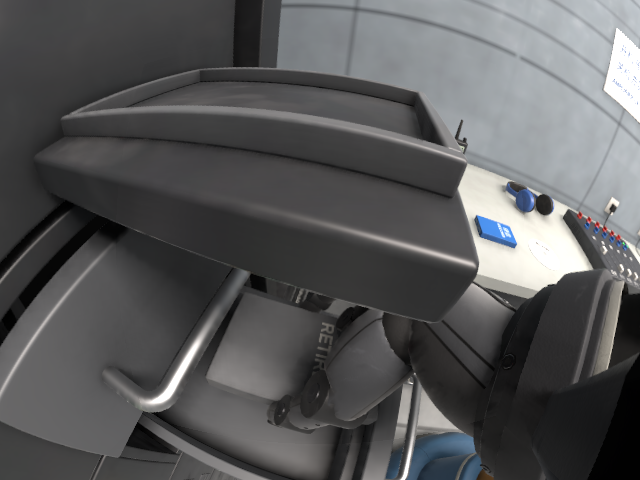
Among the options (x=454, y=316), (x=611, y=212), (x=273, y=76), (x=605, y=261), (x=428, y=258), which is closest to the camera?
(x=428, y=258)

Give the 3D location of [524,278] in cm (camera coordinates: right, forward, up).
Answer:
(45.0, 44.4, -8.5)

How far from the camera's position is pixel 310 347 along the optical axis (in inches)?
6.52

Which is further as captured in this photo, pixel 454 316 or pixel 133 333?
pixel 133 333

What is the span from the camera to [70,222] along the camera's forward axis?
73 mm

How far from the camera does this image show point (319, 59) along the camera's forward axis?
810mm

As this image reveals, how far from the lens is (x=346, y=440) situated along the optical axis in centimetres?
17.0

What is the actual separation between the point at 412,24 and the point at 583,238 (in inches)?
37.21

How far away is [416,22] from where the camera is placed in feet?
2.05

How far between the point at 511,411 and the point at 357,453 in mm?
175

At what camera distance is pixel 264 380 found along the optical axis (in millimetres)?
140

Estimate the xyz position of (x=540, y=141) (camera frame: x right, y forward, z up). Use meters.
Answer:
(0.880, 0.720, 0.393)

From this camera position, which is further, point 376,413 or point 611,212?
point 611,212

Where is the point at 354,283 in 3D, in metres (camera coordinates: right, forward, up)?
(0.005, 0.037, -0.006)

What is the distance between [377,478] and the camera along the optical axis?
0.393ft

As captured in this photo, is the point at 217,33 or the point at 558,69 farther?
the point at 558,69

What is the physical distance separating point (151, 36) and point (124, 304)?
5.05 inches

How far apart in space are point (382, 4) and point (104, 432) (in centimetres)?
110.7

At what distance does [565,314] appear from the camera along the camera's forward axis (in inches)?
1.31

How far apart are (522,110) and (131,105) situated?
1122 millimetres

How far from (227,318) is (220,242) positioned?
0.28 m

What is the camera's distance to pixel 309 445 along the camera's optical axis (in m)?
0.19

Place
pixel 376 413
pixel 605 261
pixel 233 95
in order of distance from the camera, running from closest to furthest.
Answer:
pixel 233 95 < pixel 376 413 < pixel 605 261
